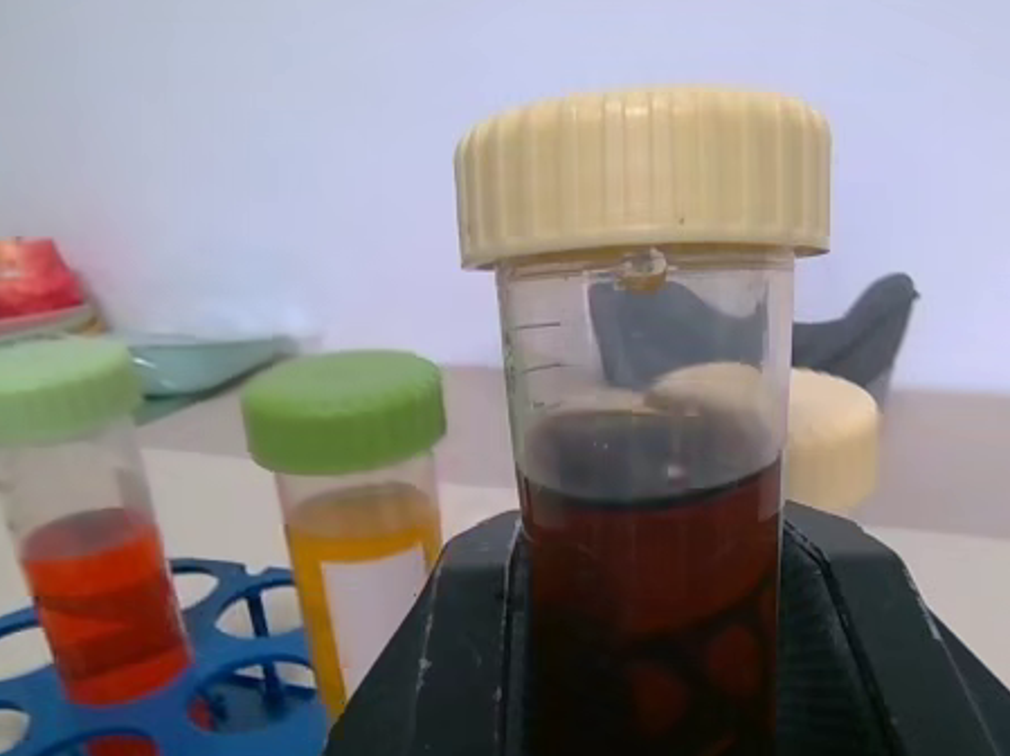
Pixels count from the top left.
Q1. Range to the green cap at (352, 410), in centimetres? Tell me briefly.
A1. The camera sees the green cap at (352, 410) at a depth of 14 cm.

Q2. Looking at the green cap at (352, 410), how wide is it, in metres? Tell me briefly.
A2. The width across the green cap at (352, 410) works out to 0.03 m.

